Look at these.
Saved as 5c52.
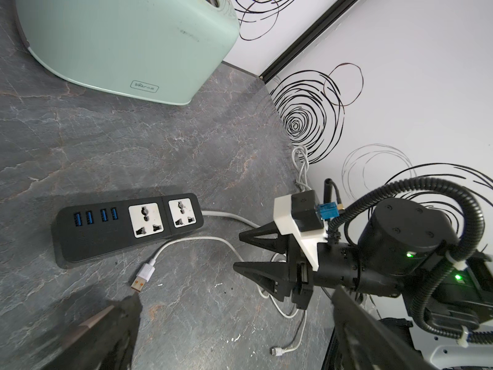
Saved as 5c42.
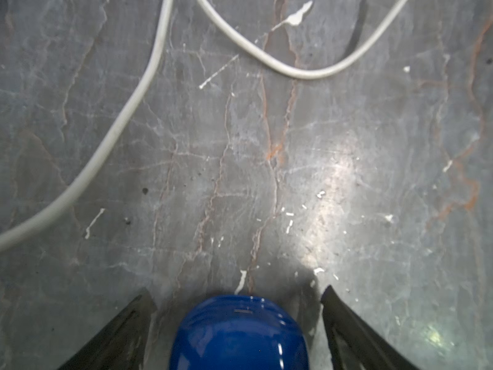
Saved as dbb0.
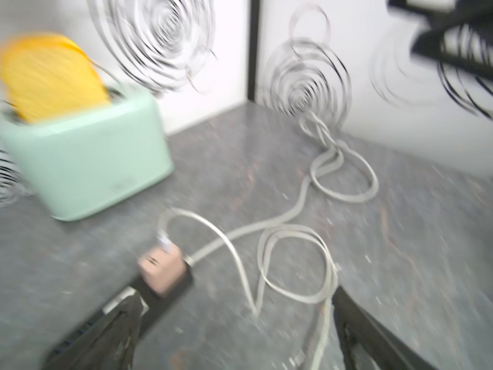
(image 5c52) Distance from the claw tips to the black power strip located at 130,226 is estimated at 16.9 centimetres.
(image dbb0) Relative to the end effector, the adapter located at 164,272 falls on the left.
